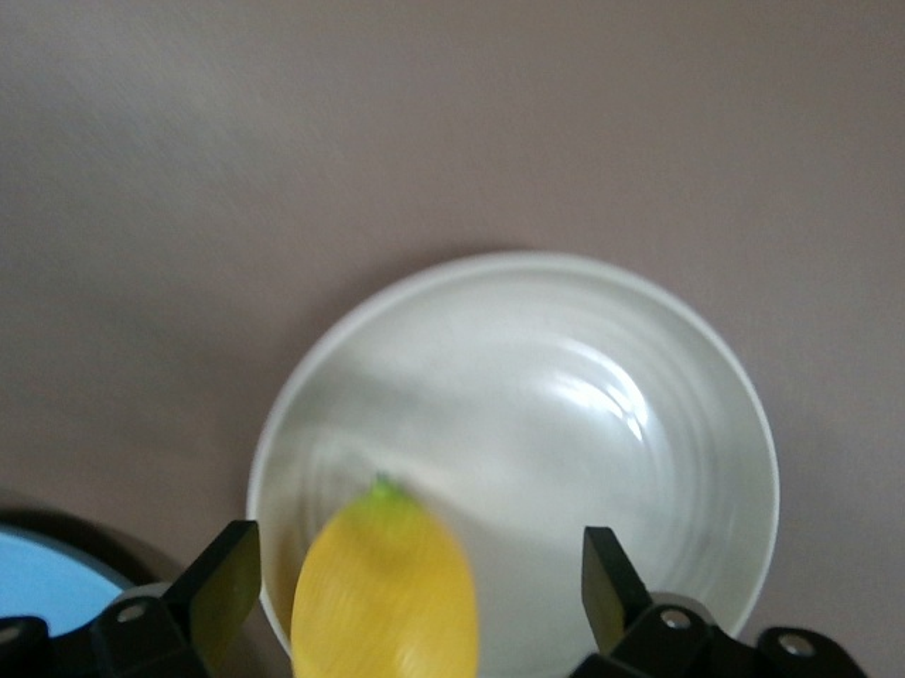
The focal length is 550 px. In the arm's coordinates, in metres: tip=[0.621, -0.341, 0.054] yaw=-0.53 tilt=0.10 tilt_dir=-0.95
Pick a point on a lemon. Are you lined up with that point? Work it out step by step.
Lemon: at (386, 592)
Going straight down, the gripper lands at: (419, 487)
Gap right in the picture ≈ -0.011 m
Gap up in the picture ≈ -0.016 m
Picture right, in the arm's axes = (cos(yaw), sin(yaw)) = (cos(-0.53), sin(-0.53)) = (0.863, -0.506)
Picture up, in the arm's axes = (-sin(yaw), cos(yaw)) = (0.506, 0.863)
Move = gap right × picture right + gap up × picture up = -0.011 × (0.863, -0.506) + (-0.016) × (0.506, 0.863) = (-0.018, -0.008) m
Goal = tip + move = (0.621, -0.341) + (-0.018, -0.008) = (0.603, -0.349) m
Distance to move = √((-0.018)² + (-0.008)²) = 0.01970 m
Lined up (within 0.02 m)? 0.01970 < 0.02, so yes
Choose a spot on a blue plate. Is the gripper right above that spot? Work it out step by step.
Blue plate: at (44, 579)
Going straight down, the gripper lands at: (419, 487)
Gap right in the picture ≈ -0.142 m
Gap up in the picture ≈ -0.030 m
Picture right, in the arm's axes = (cos(yaw), sin(yaw)) = (cos(-0.53), sin(-0.53)) = (0.863, -0.506)
Picture up, in the arm's axes = (-sin(yaw), cos(yaw)) = (0.506, 0.863)
Move = gap right × picture right + gap up × picture up = -0.142 × (0.863, -0.506) + (-0.030) × (0.506, 0.863) = (-0.138, 0.046) m
Goal = tip + move = (0.621, -0.341) + (-0.138, 0.046) = (0.483, -0.295) m
Distance to move = √((-0.138)² + 0.046²) = 0.145 m
Lined up (within 0.02 m)? 0.145 ≥ 0.02, so no
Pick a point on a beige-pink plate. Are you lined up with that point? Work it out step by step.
Beige-pink plate: at (566, 396)
Going straight down, the gripper lands at: (419, 487)
Gap right in the picture ≈ 0.059 m
Gap up in the picture ≈ 0.034 m
Picture right, in the arm's axes = (cos(yaw), sin(yaw)) = (cos(-0.53), sin(-0.53)) = (0.863, -0.506)
Picture up, in the arm's axes = (-sin(yaw), cos(yaw)) = (0.506, 0.863)
Move = gap right × picture right + gap up × picture up = 0.059 × (0.863, -0.506) + 0.034 × (0.506, 0.863) = (0.068, -0.001) m
Goal = tip + move = (0.621, -0.341) + (0.068, -0.001) = (0.689, -0.342) m
Distance to move = √(0.068² + (-0.001)²) = 0.068 m
Lined up (within 0.02 m)? 0.068 ≥ 0.02, so no
